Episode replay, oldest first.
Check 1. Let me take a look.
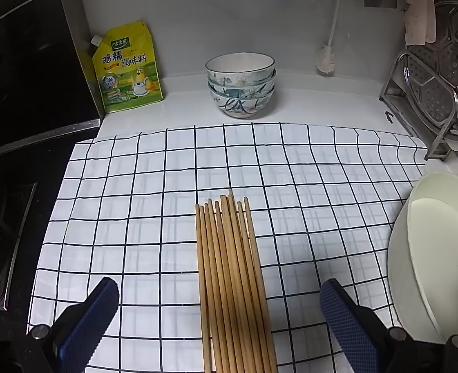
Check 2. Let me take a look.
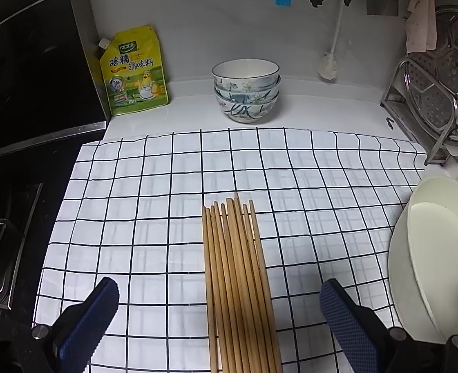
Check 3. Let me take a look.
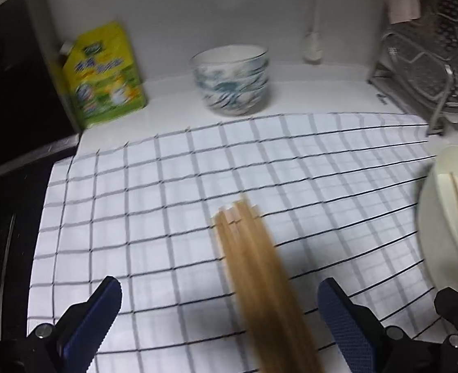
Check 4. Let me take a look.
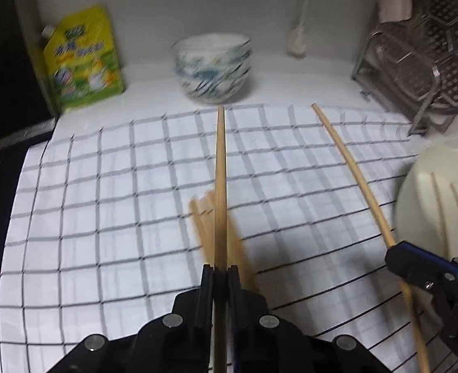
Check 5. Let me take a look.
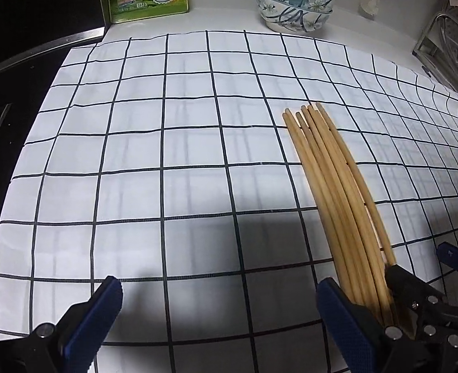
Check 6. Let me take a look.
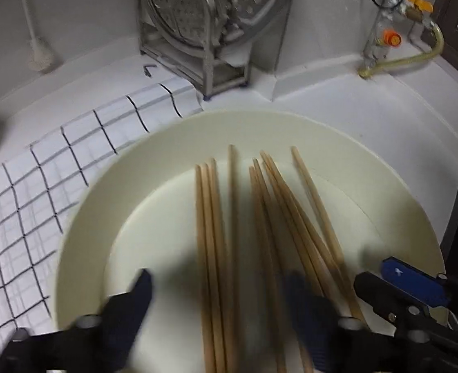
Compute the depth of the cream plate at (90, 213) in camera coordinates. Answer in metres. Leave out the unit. 0.152
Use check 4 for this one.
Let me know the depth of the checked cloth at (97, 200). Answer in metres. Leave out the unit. 0.262
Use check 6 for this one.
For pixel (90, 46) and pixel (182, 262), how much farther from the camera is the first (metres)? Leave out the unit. 0.166
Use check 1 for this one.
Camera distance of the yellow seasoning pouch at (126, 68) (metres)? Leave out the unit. 0.427
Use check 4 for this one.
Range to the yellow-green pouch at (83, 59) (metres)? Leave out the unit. 0.336
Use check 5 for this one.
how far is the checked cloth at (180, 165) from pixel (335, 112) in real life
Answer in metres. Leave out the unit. 0.166
